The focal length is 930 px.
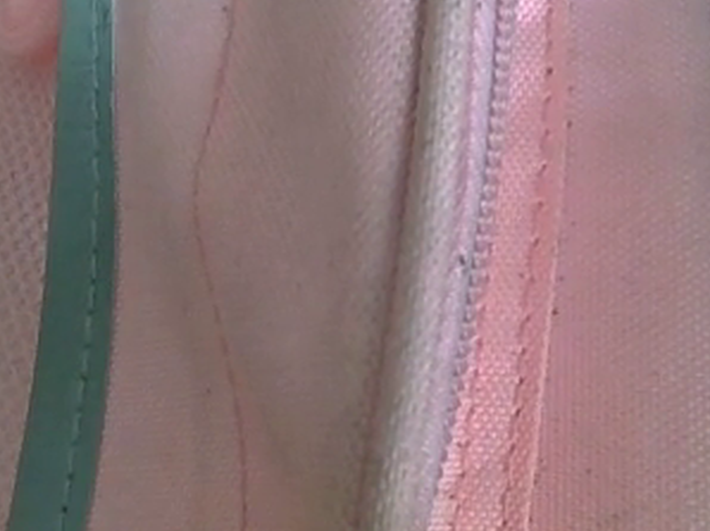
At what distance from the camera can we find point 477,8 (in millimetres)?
96

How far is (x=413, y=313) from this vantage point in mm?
86

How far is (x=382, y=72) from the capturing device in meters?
0.096

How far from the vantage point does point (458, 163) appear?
91 mm

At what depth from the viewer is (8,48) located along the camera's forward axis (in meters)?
0.133

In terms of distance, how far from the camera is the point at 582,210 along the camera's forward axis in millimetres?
121

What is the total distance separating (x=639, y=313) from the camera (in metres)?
0.118

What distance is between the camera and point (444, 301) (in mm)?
87

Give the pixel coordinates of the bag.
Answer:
(296, 201)
